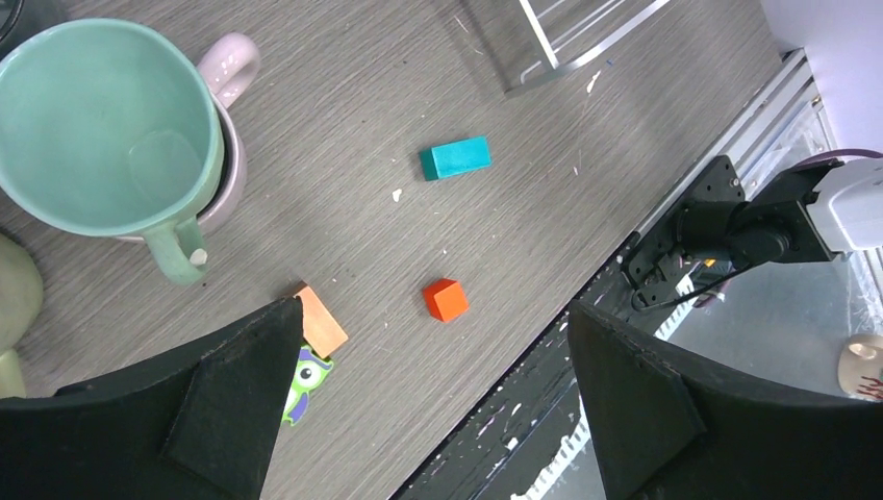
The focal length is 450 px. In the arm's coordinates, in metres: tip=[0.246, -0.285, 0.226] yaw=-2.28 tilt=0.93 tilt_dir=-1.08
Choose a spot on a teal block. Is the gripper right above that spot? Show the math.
Teal block: pixel (461, 156)
Going straight down, the gripper lands at: (317, 269)
Error right in the picture: about 0.107 m
Error up in the picture: about 0.088 m
Picture right, in the arm's axes = (cos(yaw), sin(yaw)) = (cos(-2.28), sin(-2.28)) = (-0.651, -0.759)
Picture up, in the arm's axes = (-sin(yaw), cos(yaw)) = (0.759, -0.651)
Move = error right * picture right + error up * picture up = 0.107 * (-0.651, -0.759) + 0.088 * (0.759, -0.651) = (-0.003, -0.139) m
Target = tip + move = (0.246, -0.285) + (-0.003, -0.139) = (0.243, -0.424) m
Distance to move = sqrt((-0.003)^2 + (-0.139)^2) = 0.139 m
Lined up (within 0.02 m)? 0.139 >= 0.02, so no
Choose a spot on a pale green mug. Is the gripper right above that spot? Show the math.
Pale green mug: pixel (111, 140)
Going straight down, the gripper lands at: (317, 269)
Error right in the picture: about -0.114 m
Error up in the picture: about 0.072 m
Picture right, in the arm's axes = (cos(yaw), sin(yaw)) = (cos(-2.28), sin(-2.28)) = (-0.651, -0.759)
Picture up, in the arm's axes = (-sin(yaw), cos(yaw)) = (0.759, -0.651)
Move = error right * picture right + error up * picture up = -0.114 * (-0.651, -0.759) + 0.072 * (0.759, -0.651) = (0.129, 0.040) m
Target = tip + move = (0.246, -0.285) + (0.129, 0.040) = (0.375, -0.245) m
Distance to move = sqrt(0.129^2 + 0.040^2) = 0.135 m
Lined up (within 0.02 m)? 0.135 >= 0.02, so no
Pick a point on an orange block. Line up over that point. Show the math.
Orange block: pixel (443, 294)
Going straight down, the gripper lands at: (317, 269)
Error right in the picture: about 0.094 m
Error up in the picture: about -0.021 m
Picture right, in the arm's axes = (cos(yaw), sin(yaw)) = (cos(-2.28), sin(-2.28)) = (-0.651, -0.759)
Picture up, in the arm's axes = (-sin(yaw), cos(yaw)) = (0.759, -0.651)
Move = error right * picture right + error up * picture up = 0.094 * (-0.651, -0.759) + (-0.021) * (0.759, -0.651) = (-0.077, -0.058) m
Target = tip + move = (0.246, -0.285) + (-0.077, -0.058) = (0.169, -0.343) m
Distance to move = sqrt((-0.077)^2 + (-0.058)^2) = 0.096 m
Lined up to begin with (within 0.02 m)? 0.096 >= 0.02, so no
